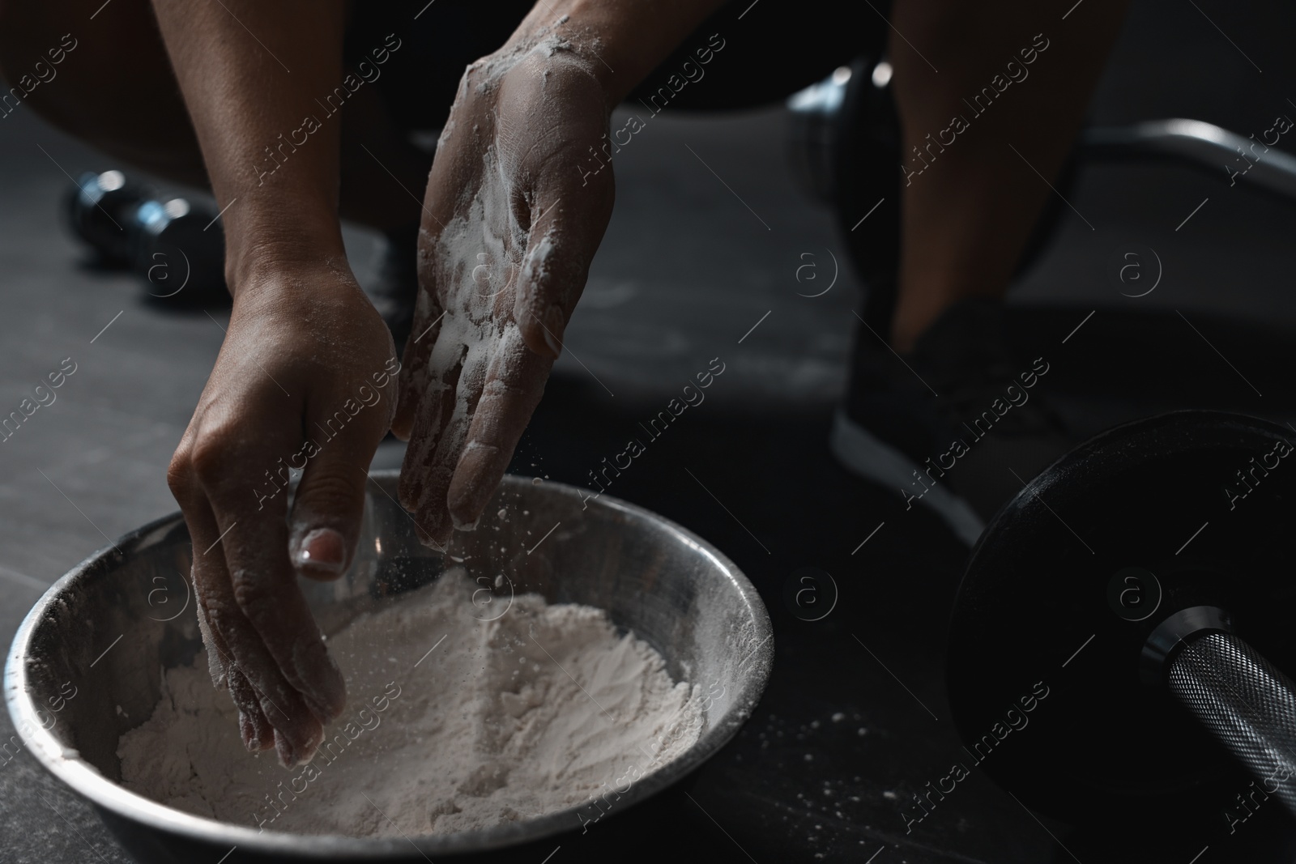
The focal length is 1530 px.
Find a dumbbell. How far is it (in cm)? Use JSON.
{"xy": [151, 235], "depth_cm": 115.7}
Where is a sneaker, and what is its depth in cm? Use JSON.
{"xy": [948, 419], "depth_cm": 82.3}
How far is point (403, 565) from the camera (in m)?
0.668
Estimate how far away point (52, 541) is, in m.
0.789
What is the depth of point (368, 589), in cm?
66.5
